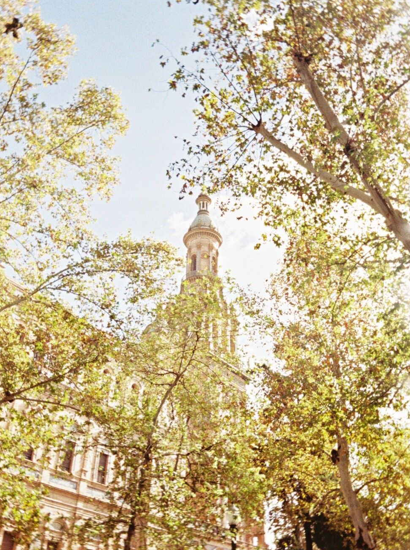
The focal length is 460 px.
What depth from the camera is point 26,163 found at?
1165cm

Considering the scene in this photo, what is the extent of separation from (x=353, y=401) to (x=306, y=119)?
6.05 metres

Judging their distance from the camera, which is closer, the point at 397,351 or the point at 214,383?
the point at 397,351

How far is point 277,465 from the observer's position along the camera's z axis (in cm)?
1643

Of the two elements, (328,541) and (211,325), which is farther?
(328,541)

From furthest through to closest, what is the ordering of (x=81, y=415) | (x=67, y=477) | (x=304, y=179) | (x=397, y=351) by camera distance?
(x=67, y=477)
(x=81, y=415)
(x=304, y=179)
(x=397, y=351)

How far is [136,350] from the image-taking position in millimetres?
12341

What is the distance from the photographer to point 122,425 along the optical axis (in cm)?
1259

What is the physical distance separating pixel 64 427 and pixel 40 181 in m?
10.0

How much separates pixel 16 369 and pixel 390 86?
10.6 m

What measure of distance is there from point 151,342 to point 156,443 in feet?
9.33

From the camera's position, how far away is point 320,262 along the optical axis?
9.01 metres

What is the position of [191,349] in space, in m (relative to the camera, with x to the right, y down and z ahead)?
(-0.38, 2.10, 12.97)

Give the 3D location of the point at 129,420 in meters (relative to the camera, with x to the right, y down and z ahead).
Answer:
(-2.17, 4.19, 13.28)

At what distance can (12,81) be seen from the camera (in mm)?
10904

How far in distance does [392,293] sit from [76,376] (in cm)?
769

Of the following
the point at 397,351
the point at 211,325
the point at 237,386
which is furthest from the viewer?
the point at 237,386

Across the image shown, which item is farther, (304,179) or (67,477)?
(67,477)

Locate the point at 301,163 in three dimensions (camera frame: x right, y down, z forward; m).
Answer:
(1.72, -1.97, 8.15)

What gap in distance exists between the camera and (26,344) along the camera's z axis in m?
12.3

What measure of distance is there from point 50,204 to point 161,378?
647 cm

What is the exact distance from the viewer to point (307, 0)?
573cm

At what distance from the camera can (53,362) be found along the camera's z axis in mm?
12704
